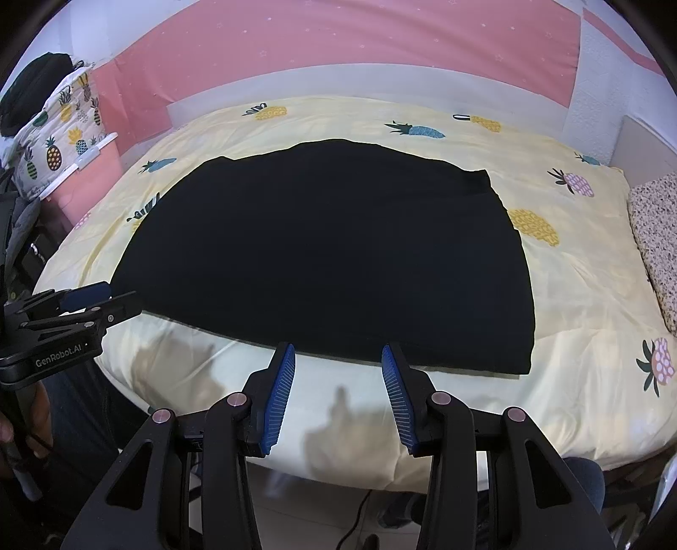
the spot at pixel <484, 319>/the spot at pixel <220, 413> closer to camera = The spot at pixel <220, 413>.
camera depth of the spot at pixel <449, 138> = 58 centimetres.
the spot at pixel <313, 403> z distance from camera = 22 centimetres.
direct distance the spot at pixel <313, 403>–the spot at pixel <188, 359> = 15 centimetres.
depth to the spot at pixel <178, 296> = 26 centimetres.
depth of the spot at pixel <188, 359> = 25 centimetres.
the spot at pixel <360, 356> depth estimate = 22 centimetres.
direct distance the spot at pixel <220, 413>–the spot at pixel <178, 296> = 24 centimetres.
